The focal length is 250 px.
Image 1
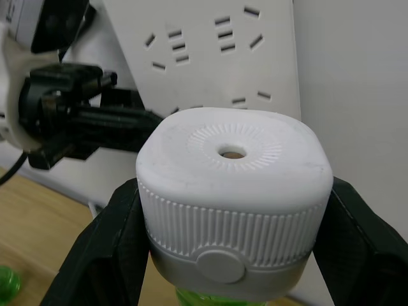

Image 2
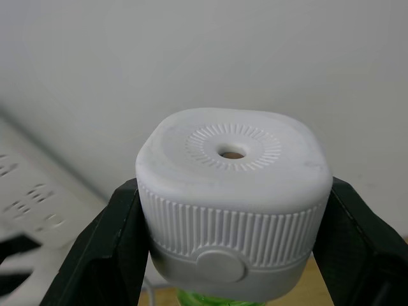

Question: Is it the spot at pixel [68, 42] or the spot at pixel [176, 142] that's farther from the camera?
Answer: the spot at pixel [68, 42]

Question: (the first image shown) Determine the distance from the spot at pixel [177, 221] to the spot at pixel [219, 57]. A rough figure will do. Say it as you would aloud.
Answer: ten centimetres

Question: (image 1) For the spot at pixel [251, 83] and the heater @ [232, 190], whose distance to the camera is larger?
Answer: the spot at pixel [251, 83]

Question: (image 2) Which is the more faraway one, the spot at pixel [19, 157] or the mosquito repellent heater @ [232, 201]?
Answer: the spot at pixel [19, 157]

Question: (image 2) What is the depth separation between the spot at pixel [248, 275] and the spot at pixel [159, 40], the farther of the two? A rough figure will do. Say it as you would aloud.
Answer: twelve centimetres

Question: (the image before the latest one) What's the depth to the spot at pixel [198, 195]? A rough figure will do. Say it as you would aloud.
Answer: six centimetres

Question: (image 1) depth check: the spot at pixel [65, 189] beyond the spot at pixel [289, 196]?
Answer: yes

